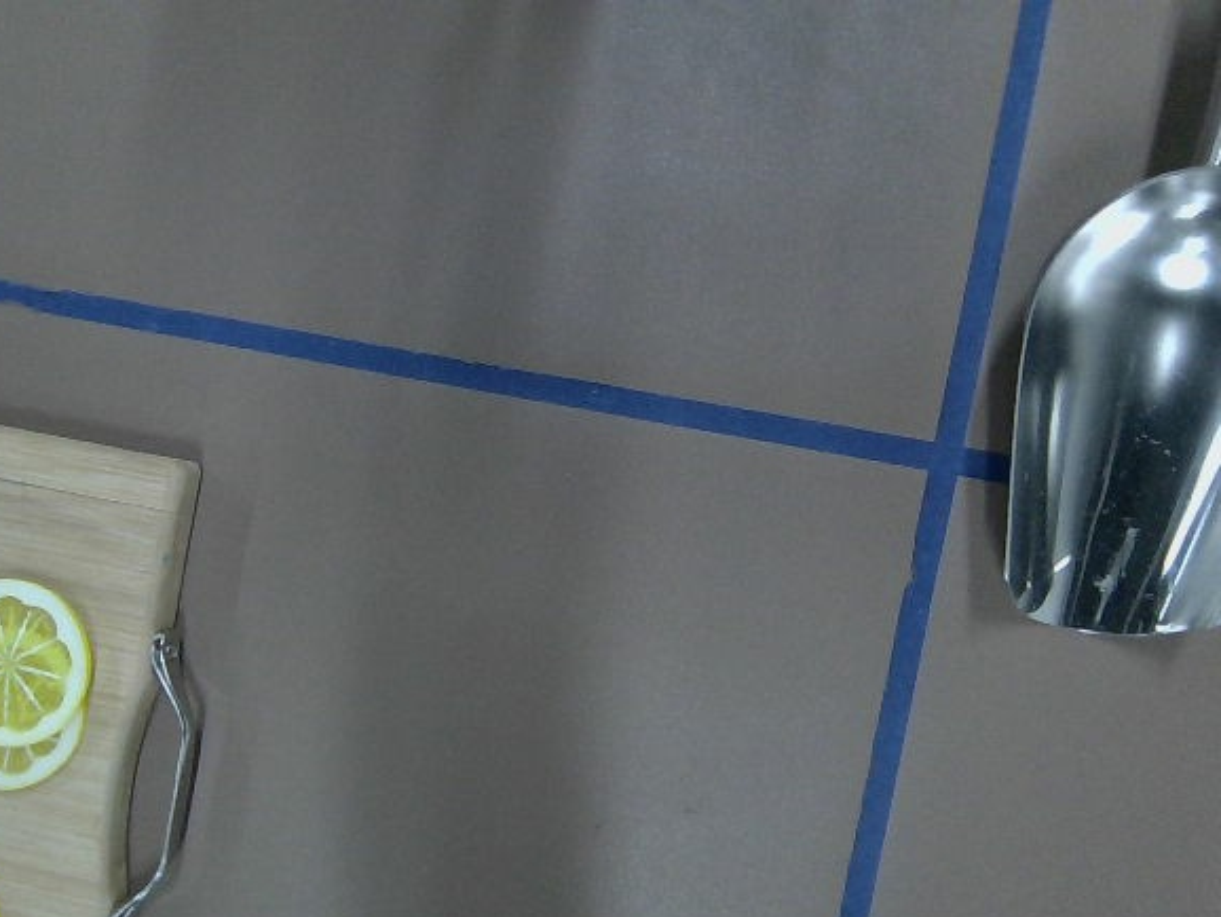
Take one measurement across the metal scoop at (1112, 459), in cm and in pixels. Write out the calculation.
Actual size: about 13.9 cm
Opposite edges: (1112, 201), (1112, 632)
Size in the image = 632 - 201 = 431 px
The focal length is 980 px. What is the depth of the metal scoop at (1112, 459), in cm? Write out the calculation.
Distance = focal length * actual size / size in the image = 980 * 13.9 / 431 = 31.6 cm
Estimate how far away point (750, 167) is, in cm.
34.4
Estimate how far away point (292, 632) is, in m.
0.361
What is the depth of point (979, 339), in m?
0.338
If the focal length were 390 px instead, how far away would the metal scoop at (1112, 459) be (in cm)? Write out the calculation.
Distance = focal length * actual size / size in the image = 390 * 13.9 / 431 = 12.6 cm
